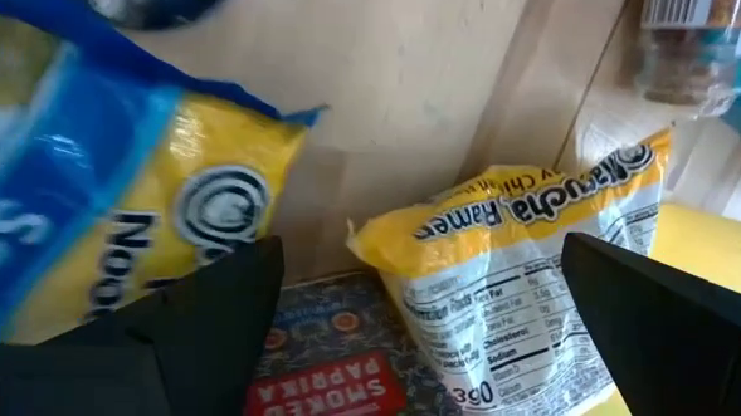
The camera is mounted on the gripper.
**Using screen coordinates where y increases downward, is the dy needed to move a cursor from the yellow ramen packet at x=462, y=250 to the blue-and-yellow noodle packet at x=142, y=152 positive or negative?**
Negative

**If the blue-and-yellow noodle packet at x=142, y=152 swapped spots with whatever lies at the centre of the frame, would the centre item head right or left?**
Left

**In the camera's view, should the gripper head right or left to get from the yellow ramen packet at x=462, y=250 to the blue-and-yellow noodle packet at x=142, y=152?**
Left

